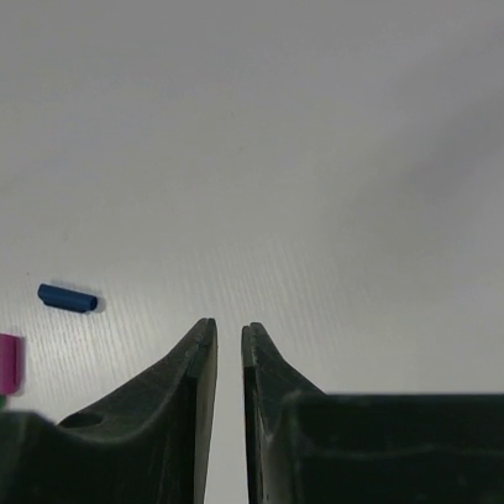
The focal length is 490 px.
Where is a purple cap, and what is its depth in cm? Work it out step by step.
Location: (9, 344)
Edge pixels: (9, 335), (9, 393)
Size in the image = 393 - 335 = 58 px
True size ~ 3.9 cm
Distance from the camera = focal length * true size / size in the image = 490 * 3.9 / 58 = 32.9 cm
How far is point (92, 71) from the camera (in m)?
0.380
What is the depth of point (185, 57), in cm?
36.4
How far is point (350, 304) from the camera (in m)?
0.295
